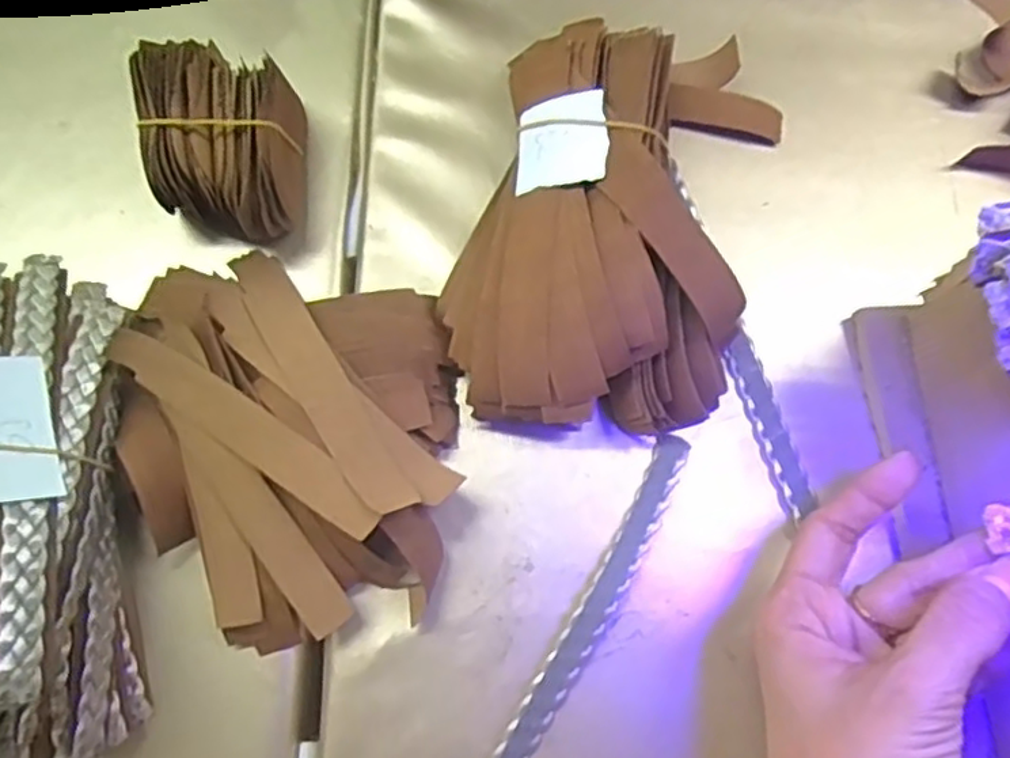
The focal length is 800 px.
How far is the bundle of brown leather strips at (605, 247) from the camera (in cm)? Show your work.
Edge pixels: (651, 27), (566, 423)
Physical span ≈ 16.7 cm
Apparent span = √((651 - 566)² + (423 - 27)²) = 405 px
Distance from the camera = focal length × physical span / apparent span = 800 × 16.7 / 405 = 33.0 cm
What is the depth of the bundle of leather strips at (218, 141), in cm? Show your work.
Edge pixels: (212, 42), (212, 235)
Physical span ≈ 8.1 cm
Apparent span = 235 - 42 = 193 px
Distance from the camera = focal length × physical span / apparent span = 800 × 8.1 / 193 = 33.6 cm
